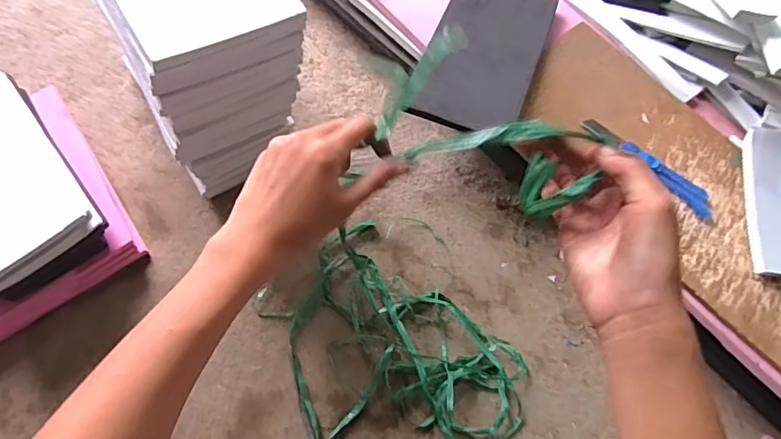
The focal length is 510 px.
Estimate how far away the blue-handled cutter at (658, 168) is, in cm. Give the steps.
Edges: (587, 120), (712, 212)
Actual size across the view ≈ 20.4 cm
Size in pixels = sqrt((712 - 587)^2 + (212 - 120)^2) = 155 px
Depth = focal length * actual size / size in pixels = 510 * 20.4 / 155 = 67.1 cm
